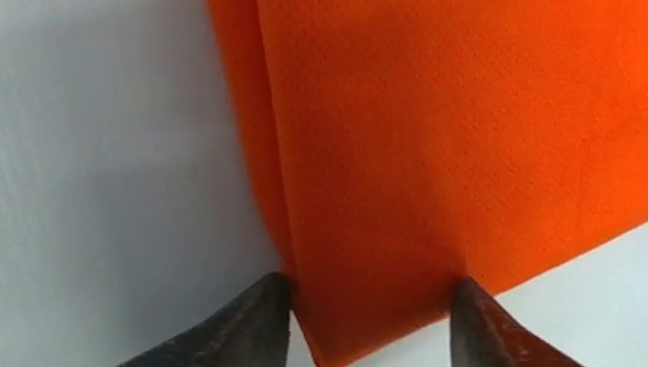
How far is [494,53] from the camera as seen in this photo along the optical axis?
0.450ft

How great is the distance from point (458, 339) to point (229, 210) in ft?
0.178

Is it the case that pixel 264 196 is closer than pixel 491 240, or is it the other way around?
pixel 264 196

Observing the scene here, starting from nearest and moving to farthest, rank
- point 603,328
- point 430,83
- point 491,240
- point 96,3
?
1. point 96,3
2. point 430,83
3. point 491,240
4. point 603,328

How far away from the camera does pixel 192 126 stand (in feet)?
0.413

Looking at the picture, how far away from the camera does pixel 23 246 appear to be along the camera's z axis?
12.0cm

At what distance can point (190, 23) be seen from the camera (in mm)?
118

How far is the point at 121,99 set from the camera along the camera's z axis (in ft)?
0.388

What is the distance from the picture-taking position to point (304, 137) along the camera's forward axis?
0.125m

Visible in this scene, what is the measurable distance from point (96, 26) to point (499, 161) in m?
0.089

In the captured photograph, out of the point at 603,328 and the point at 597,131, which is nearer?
the point at 597,131

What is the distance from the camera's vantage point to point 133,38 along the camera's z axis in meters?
0.115

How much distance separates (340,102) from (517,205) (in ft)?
0.192

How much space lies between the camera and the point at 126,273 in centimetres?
13.1

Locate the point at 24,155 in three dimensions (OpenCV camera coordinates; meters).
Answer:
(-0.050, -0.005, 0.114)

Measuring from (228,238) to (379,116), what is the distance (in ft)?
0.135

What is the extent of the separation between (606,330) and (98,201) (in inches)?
7.60

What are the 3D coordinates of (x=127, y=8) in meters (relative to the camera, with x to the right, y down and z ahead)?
(-0.032, -0.029, 0.113)

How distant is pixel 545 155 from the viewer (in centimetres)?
15.5

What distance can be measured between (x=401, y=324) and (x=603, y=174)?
7.0 centimetres

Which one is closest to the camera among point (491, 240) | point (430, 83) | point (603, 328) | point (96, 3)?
point (96, 3)

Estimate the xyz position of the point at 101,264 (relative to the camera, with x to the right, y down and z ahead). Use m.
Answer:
(-0.042, 0.016, 0.129)

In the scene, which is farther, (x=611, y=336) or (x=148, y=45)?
(x=611, y=336)
